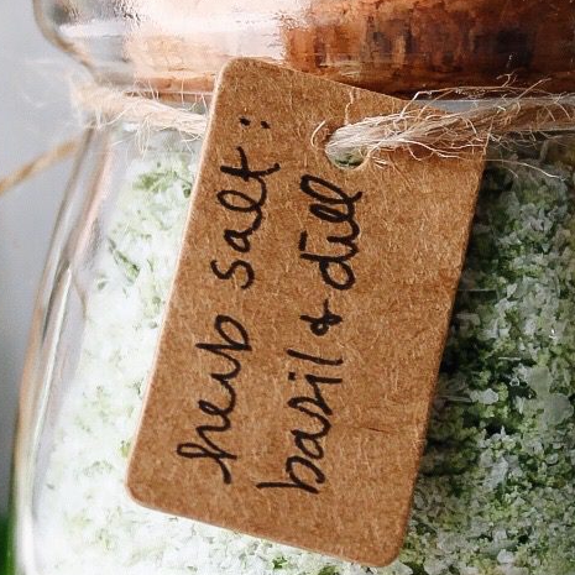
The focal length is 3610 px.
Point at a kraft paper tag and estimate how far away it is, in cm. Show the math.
Pixel: (302, 323)
Endpoints: (278, 537), (330, 80)
Size in the image = sqrt((330 - 278)^2 + (537 - 80)^2) = 460 px
Real size ≈ 3.6 cm
Depth = focal length * real size / size in the image = 3610 * 3.6 / 460 = 28.3 cm
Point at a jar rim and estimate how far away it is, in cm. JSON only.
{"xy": [385, 6], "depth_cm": 28.3}
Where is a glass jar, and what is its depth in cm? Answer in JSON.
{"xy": [519, 501], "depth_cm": 28.3}
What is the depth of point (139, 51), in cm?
29.5
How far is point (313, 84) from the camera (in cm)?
28.4
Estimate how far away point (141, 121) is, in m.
0.298
